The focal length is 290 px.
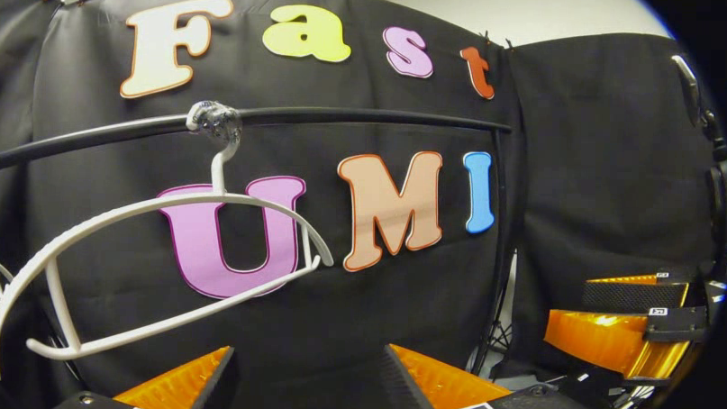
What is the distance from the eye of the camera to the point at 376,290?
0.68 metres

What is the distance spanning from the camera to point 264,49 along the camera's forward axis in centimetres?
54.5

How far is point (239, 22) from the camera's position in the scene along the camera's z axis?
51.5cm

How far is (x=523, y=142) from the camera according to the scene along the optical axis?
102.3 centimetres

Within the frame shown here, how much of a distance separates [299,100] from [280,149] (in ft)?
0.45

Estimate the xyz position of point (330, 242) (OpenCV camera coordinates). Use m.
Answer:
(-0.072, 0.095, 0.617)

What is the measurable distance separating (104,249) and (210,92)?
1.401ft

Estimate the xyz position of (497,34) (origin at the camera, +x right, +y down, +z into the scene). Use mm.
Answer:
(703, -920, 1049)

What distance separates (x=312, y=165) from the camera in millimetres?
594

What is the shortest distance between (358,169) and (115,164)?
0.51 m

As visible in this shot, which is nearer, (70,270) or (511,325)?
(70,270)

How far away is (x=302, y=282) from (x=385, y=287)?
21.6 cm

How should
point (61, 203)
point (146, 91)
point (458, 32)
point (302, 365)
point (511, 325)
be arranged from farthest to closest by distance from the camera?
1. point (511, 325)
2. point (458, 32)
3. point (302, 365)
4. point (146, 91)
5. point (61, 203)

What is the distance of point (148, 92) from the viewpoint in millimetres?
426

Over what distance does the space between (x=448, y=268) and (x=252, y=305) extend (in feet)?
1.77

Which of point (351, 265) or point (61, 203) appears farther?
point (351, 265)

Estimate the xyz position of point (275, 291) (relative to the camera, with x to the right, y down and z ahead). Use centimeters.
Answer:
(-18.2, 20.9, 56.0)

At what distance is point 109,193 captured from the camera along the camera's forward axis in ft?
1.29

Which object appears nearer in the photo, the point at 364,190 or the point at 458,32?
the point at 364,190

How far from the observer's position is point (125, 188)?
16.22 inches

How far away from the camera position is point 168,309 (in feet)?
1.45

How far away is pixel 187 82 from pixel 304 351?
74.2 cm

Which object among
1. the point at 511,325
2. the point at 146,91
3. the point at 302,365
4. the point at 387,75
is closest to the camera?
the point at 146,91
